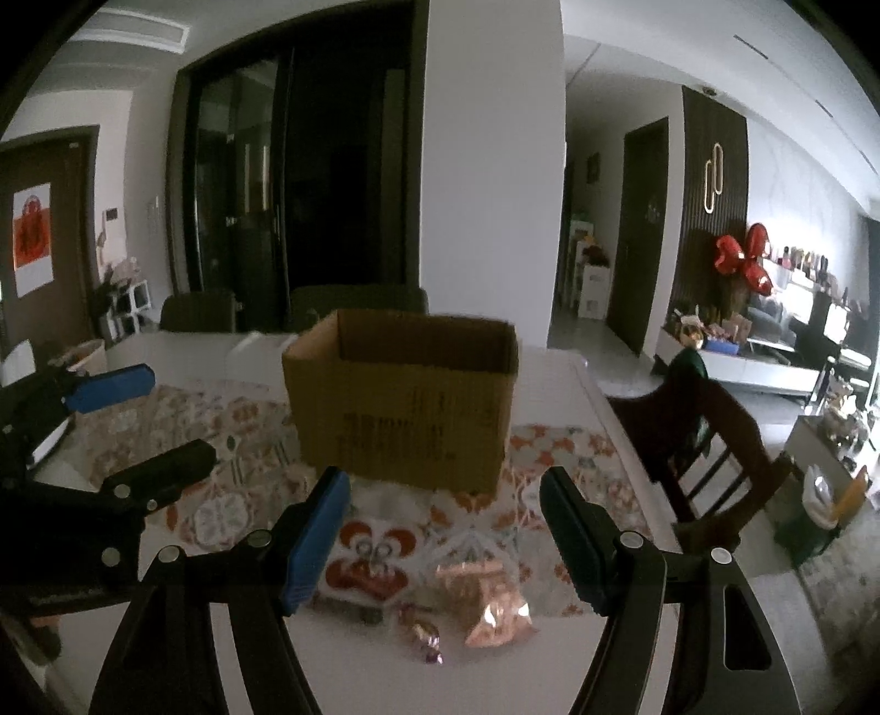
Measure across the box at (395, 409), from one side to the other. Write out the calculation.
True size ≈ 20.4 cm
Edge pixels: (388, 480), (405, 313)
Size in the image = sqrt((405 - 388)^2 + (480 - 313)^2) = 168 px
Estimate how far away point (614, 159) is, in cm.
273.8
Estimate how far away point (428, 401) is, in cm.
30.3
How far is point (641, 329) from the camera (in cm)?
252.6
